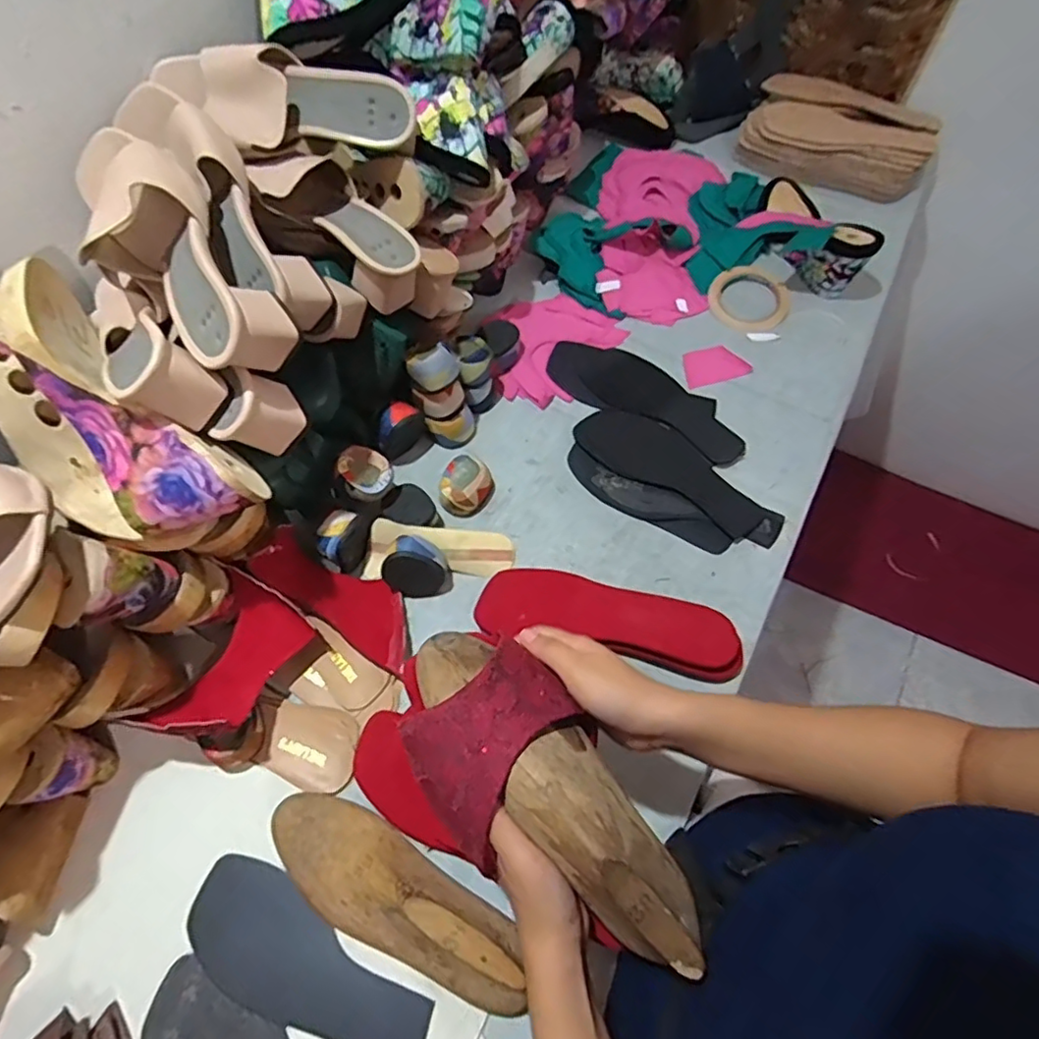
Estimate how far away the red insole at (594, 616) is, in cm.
58.2
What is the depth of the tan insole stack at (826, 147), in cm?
90.1
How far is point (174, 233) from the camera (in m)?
0.422
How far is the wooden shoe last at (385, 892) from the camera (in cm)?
45.5
